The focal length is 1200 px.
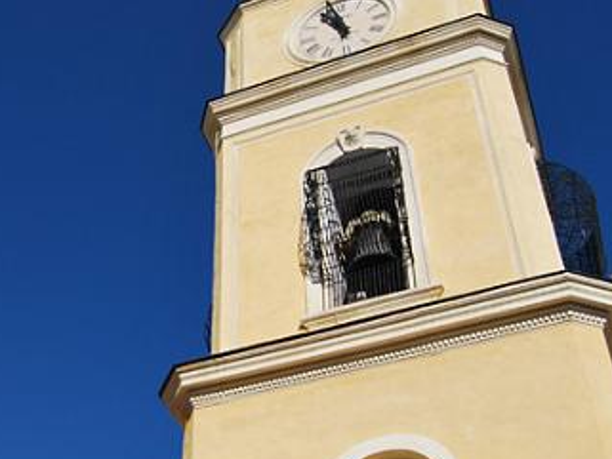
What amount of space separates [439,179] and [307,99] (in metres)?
2.86

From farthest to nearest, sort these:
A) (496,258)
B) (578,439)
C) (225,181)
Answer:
(225,181) > (496,258) > (578,439)

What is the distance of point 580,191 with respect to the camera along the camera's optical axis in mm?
18406

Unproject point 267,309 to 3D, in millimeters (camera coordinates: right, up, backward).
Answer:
(-466, -981, -14752)

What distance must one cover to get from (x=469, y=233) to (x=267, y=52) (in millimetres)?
5635

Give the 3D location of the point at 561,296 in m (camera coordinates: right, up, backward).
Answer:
(2.63, -0.70, -12.85)

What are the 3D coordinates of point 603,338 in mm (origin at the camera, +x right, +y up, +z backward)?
(3049, -1134, -12829)

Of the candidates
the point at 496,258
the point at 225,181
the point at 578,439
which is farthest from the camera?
the point at 225,181

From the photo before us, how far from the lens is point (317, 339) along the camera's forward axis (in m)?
13.5

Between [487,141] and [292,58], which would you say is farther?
[292,58]

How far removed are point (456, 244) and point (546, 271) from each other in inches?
44.0

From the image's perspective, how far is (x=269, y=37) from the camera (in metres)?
19.0

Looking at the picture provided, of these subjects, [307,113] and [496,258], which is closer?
[496,258]

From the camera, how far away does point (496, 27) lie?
16857 mm

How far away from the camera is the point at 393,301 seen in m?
14.0

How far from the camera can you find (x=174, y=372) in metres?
14.1

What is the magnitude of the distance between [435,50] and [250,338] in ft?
16.3

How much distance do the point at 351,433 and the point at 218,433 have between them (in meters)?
1.62

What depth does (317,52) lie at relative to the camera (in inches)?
719

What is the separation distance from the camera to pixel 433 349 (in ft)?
43.0

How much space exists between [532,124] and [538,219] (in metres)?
4.15

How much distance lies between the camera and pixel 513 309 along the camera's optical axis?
42.5ft
